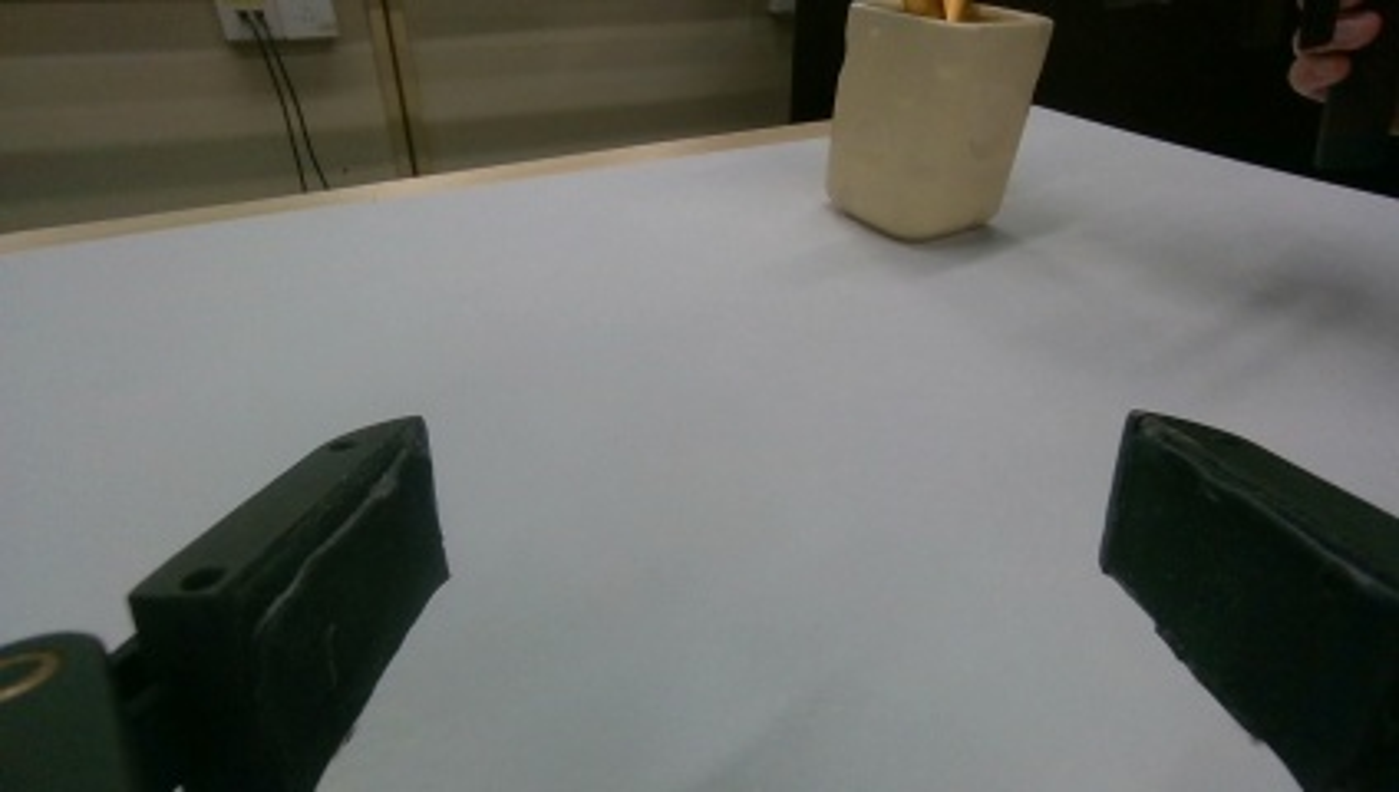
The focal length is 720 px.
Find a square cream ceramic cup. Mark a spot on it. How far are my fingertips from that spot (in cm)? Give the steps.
Where the fingertips would meet: at (761, 444), depth ≈ 11.4 cm
Square cream ceramic cup: at (938, 77), depth ≈ 33.8 cm
Ahead = object depth - fingertip depth = 33.8 - 11.4 = 22.4 cm
Right of the fingertips ≈ 10.3 cm
Down from the fingertips ≈ -15.9 cm
Distance = sqrt(ahead^2 + right^2 + down^2) = sqrt(22.4^2 + 10.3^2 + (-15.9)^2) = 29.3 cm
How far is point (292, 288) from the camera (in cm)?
31.7
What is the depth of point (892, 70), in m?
0.352
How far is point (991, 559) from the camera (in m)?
0.206
